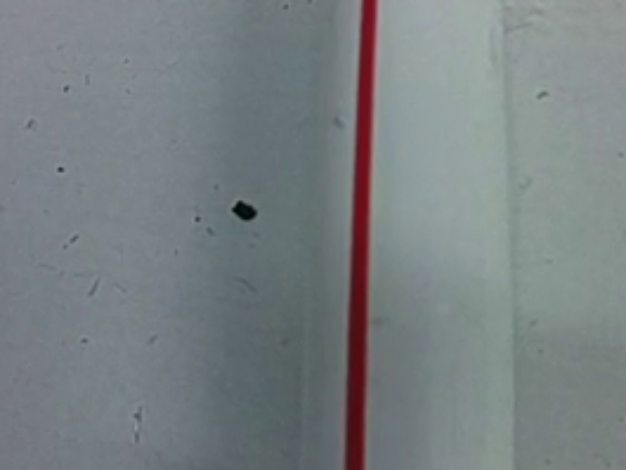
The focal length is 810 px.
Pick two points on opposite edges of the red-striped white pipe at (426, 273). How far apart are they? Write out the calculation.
Real span ≈ 2.3 cm
Edge pixels: (324, 273), (509, 273)
Apparent span = 509 - 324 = 185 px
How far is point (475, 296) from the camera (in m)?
0.10
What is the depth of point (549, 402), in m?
0.10
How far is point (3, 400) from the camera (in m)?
0.15
